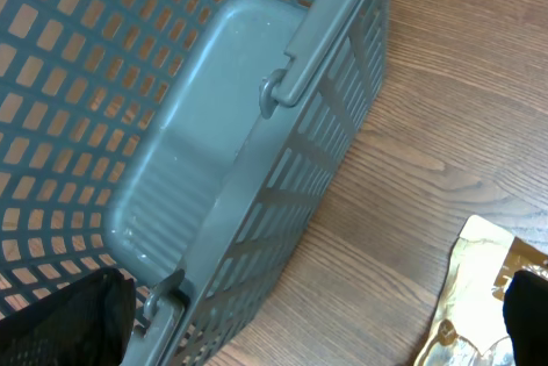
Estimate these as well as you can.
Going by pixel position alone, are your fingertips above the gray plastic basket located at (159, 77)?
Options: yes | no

no

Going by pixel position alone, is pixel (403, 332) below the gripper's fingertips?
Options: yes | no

yes

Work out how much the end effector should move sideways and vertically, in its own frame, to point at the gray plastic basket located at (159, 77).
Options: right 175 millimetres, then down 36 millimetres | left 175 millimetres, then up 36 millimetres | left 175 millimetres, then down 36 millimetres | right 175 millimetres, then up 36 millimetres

left 175 millimetres, then down 36 millimetres

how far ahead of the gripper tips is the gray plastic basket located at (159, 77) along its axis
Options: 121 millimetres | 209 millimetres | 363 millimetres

363 millimetres

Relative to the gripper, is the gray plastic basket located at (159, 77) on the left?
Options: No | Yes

Yes

